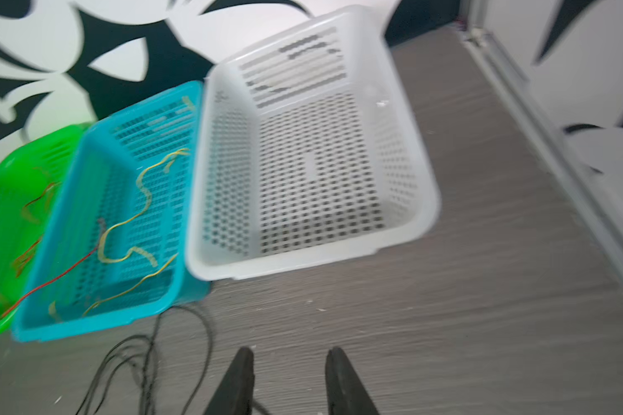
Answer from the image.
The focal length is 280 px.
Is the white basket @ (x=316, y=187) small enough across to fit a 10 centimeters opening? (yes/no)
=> no
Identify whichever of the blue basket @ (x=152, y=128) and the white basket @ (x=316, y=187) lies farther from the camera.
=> the blue basket
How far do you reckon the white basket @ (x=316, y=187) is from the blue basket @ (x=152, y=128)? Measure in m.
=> around 0.336 meters
